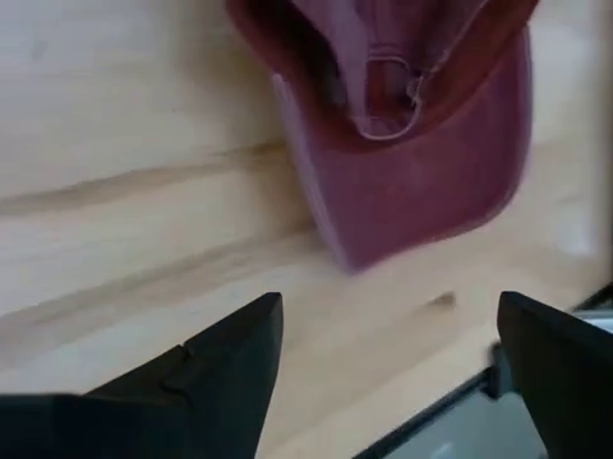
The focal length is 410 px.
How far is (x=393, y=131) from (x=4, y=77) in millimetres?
174

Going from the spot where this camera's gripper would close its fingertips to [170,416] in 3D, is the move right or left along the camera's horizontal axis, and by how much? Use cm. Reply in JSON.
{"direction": "left", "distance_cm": 4.0}

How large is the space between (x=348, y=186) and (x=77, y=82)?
5.21 inches

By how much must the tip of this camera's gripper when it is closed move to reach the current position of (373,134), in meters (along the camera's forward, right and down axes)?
(0.113, 0.014, -0.071)

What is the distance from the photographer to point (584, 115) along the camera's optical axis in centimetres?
36.2

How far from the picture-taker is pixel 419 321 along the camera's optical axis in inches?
11.82

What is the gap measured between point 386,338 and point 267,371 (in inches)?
8.23

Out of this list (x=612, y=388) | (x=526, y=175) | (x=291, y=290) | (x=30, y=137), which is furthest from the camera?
(x=526, y=175)

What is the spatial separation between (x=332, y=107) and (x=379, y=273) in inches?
4.76

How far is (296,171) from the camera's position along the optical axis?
23.4cm

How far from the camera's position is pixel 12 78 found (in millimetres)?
173

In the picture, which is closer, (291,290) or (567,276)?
(291,290)

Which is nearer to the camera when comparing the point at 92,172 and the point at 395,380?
the point at 92,172

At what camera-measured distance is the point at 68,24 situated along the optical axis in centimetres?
17.8

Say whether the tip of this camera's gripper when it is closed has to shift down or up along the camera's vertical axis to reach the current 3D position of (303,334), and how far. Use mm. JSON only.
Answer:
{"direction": "down", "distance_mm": 44}

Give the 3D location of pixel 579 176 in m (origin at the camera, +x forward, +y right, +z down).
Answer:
(0.374, 0.265, -0.052)

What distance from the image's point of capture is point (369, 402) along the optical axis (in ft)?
0.947

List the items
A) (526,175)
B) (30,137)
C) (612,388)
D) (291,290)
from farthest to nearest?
(526,175)
(291,290)
(30,137)
(612,388)

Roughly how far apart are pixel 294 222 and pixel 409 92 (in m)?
0.097

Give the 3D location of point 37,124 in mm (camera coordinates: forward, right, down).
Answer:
(179, -108, -43)

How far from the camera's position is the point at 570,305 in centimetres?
40.4

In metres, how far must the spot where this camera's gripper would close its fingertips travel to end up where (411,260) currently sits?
0.186

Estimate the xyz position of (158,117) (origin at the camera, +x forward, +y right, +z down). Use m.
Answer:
(0.199, -0.067, -0.051)

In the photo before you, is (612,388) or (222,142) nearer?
(612,388)

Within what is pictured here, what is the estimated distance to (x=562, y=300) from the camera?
1.299 ft

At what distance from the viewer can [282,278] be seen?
24.1 centimetres

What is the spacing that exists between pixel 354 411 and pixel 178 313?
0.145m
